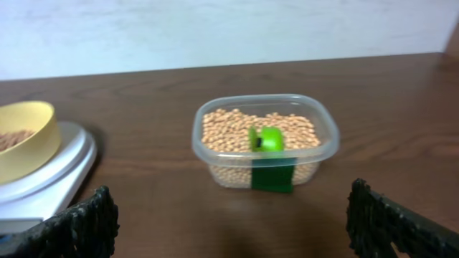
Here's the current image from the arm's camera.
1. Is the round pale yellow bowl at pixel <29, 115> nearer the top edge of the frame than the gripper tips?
Yes.
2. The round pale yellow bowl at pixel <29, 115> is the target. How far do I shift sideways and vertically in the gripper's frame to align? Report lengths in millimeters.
In the tool frame, pointing the fingers straight at the round pale yellow bowl at pixel <29, 115> calls for a shift of 270mm to the left and 43mm down.
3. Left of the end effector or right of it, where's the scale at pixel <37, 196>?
left
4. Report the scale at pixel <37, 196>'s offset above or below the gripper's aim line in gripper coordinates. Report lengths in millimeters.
In the gripper's own frame, the vertical correction needed to align with the scale at pixel <37, 196> is 110mm down.
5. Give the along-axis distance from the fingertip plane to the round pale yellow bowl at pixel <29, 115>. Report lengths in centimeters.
The round pale yellow bowl at pixel <29, 115> is 21.9cm ahead.
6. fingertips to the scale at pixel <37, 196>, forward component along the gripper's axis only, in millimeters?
The scale at pixel <37, 196> is 134mm ahead.
